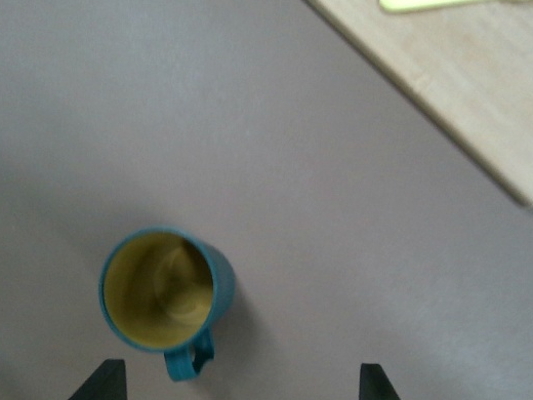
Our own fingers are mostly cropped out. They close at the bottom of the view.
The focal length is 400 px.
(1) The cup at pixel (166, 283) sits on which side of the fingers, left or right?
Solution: left
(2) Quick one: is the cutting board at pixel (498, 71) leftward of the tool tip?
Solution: No.
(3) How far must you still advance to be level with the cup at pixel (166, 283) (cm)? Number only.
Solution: 19.4
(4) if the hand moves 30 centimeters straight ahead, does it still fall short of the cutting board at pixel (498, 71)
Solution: No.
